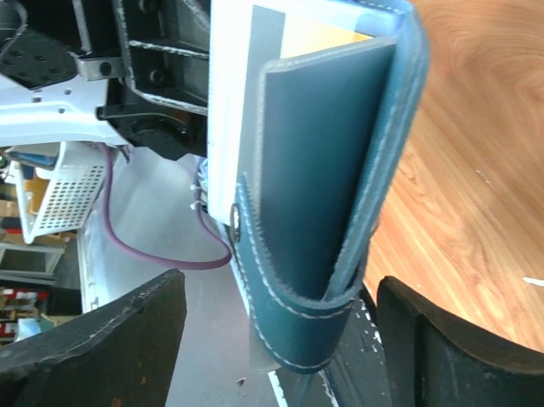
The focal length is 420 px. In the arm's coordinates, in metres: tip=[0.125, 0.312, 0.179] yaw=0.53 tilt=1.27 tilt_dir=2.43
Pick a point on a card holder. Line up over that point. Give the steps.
Card holder: pixel (339, 94)
Going straight down, the gripper lands at: (479, 304)
Error right in the image ~ 0.062 m, after correcting for the viewing angle (in raw pixels, the point is left of the landing spot)
Error up in the image ~ 0.029 m
Image right, in the arm's axes = (cos(yaw), sin(yaw)) = (cos(0.53), sin(0.53)) = (0.863, 0.506)
Image up, in the arm's axes = (-sin(yaw), cos(yaw)) = (-0.506, 0.863)
Move = error right * image right + error up * image up = 0.062 * (0.863, 0.506) + 0.029 * (-0.506, 0.863) = (0.039, 0.056) m
New position = tip + move = (0.125, 0.312) + (0.039, 0.056) = (0.164, 0.368) m
Length of the move = sqrt(0.039**2 + 0.056**2) = 0.068 m
Lined up before moving (within 0.02 m)? 0.068 >= 0.02, so no
